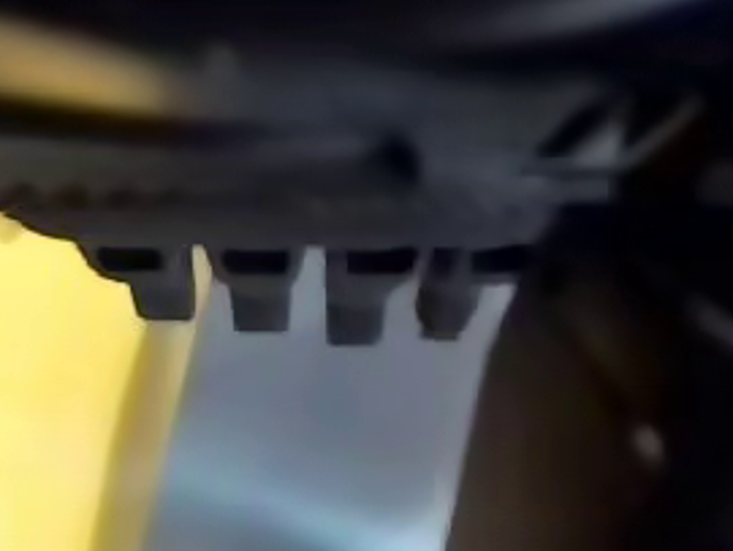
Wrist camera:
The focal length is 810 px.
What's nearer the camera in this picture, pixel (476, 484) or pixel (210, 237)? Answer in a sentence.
The nearer to the camera, of pixel (476, 484) and pixel (210, 237), is pixel (476, 484).
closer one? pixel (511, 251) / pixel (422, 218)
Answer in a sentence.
Of pixel (511, 251) and pixel (422, 218), nearest the camera position is pixel (422, 218).
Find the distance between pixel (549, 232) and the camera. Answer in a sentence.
The distance from the camera to pixel (549, 232) is 2.4 inches.
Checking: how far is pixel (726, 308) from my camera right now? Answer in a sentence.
Pixel (726, 308) sits 1.9 inches from the camera.
